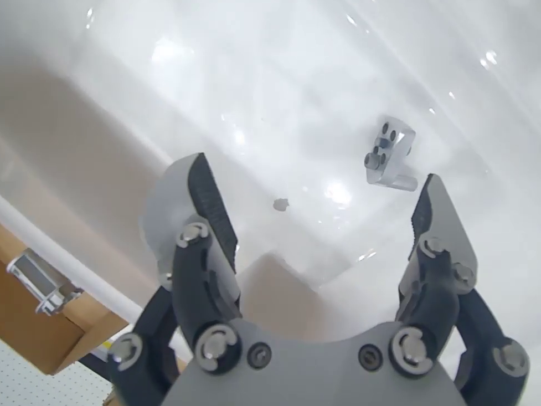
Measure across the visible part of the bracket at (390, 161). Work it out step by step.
True size ≈ 4.4 cm
Endpoints: (390, 117), (390, 188)
Size in pixels = 188 - 117 = 71 px
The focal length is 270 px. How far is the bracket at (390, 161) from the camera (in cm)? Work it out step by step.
Depth = focal length · true size / size in pixels = 270 · 4.4 / 71 = 16.7 cm
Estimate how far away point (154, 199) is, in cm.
9.6
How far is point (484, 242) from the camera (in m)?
0.187
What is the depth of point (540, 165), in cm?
15.9
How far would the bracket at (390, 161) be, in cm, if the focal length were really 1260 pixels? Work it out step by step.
Depth = focal length · true size / size in pixels = 1260 · 4.4 / 71 = 78.1 cm
